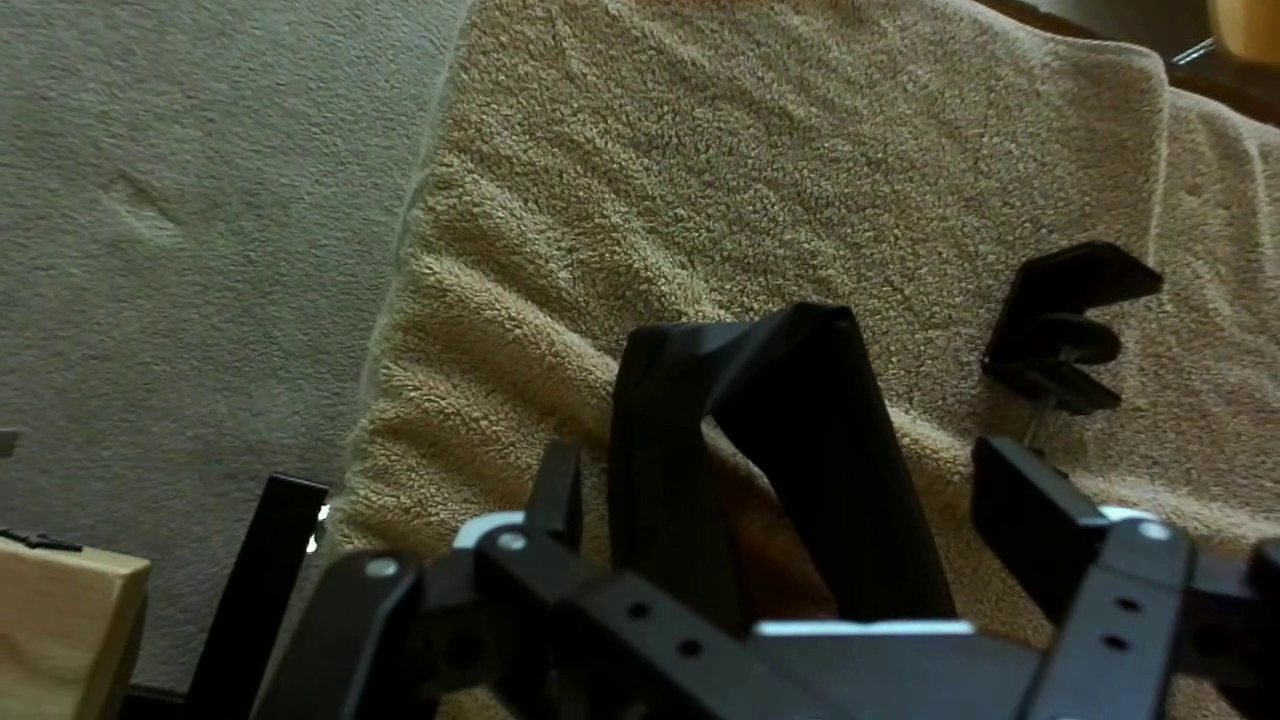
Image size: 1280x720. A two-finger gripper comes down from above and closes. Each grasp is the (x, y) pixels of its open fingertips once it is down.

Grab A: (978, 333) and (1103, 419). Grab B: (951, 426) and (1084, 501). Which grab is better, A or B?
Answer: A

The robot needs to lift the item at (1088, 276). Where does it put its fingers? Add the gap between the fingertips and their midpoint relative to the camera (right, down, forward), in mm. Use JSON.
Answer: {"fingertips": [[997, 301], [1106, 371]], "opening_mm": 77, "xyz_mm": [217, -14, 390]}

